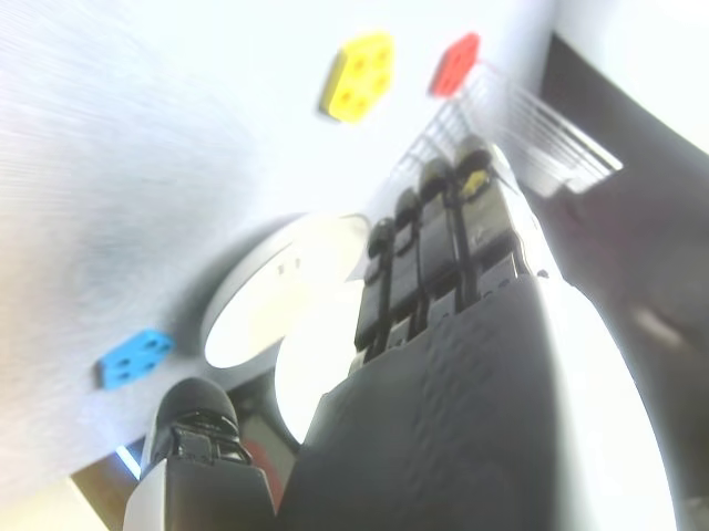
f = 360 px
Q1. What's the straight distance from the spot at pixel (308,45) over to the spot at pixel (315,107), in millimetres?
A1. About 38 millimetres.

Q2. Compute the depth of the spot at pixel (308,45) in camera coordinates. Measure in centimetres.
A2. About 18.7 centimetres.

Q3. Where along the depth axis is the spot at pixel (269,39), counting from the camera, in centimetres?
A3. About 16.7 centimetres.

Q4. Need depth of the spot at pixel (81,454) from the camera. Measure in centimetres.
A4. About 29.3 centimetres.

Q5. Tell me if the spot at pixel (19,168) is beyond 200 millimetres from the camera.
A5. No.

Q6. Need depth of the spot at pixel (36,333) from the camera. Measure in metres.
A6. About 0.172 metres.

